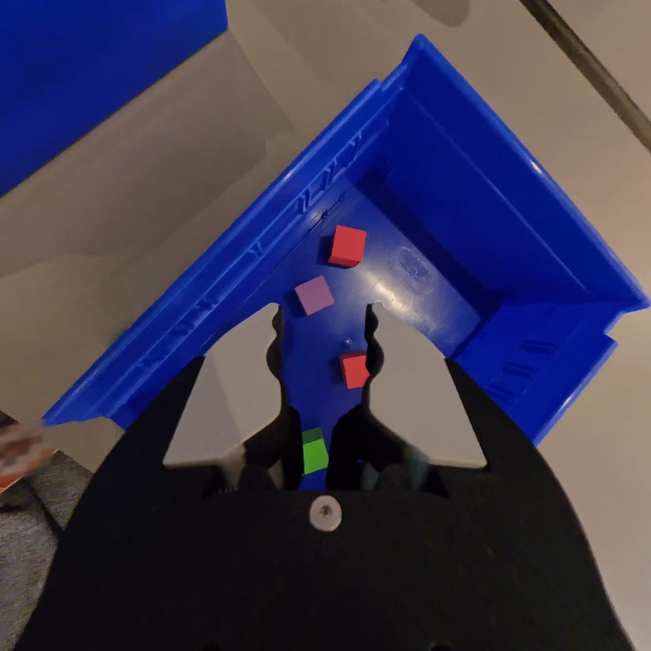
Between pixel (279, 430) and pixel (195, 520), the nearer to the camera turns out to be pixel (195, 520).
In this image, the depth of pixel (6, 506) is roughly 283 millimeters.
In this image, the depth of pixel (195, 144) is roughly 230 millimeters.
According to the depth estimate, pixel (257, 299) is 239 millimeters from the camera.
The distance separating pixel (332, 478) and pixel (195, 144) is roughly 314 millimeters.
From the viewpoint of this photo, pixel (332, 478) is 248 millimeters away.
